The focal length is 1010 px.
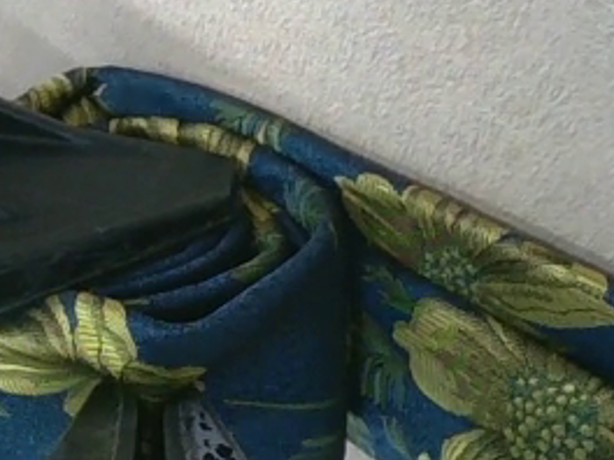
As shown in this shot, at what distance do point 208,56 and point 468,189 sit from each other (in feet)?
0.168

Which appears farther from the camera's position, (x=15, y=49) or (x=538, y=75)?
(x=15, y=49)

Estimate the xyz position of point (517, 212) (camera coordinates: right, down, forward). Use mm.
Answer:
(28, -3, 145)

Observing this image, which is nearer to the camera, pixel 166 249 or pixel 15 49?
pixel 166 249

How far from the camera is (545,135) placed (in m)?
0.137

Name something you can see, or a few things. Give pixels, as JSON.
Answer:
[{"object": "tie", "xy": [517, 391]}]

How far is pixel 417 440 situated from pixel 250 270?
0.039 m

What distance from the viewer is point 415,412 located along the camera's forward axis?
0.161 metres

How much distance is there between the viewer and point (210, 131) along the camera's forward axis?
0.167 m

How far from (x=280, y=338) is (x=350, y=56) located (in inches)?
1.68

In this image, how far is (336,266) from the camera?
153 millimetres

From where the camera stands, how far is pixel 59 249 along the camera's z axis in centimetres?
13.8

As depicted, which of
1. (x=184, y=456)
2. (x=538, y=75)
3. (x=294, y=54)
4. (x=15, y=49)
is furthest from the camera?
(x=15, y=49)

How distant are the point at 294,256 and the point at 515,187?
0.108 ft

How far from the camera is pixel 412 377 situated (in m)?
0.159

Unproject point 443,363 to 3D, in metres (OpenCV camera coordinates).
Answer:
(0.019, 0.019, 0.153)

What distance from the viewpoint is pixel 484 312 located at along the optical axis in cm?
14.8

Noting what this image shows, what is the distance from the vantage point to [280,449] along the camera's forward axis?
0.156 m
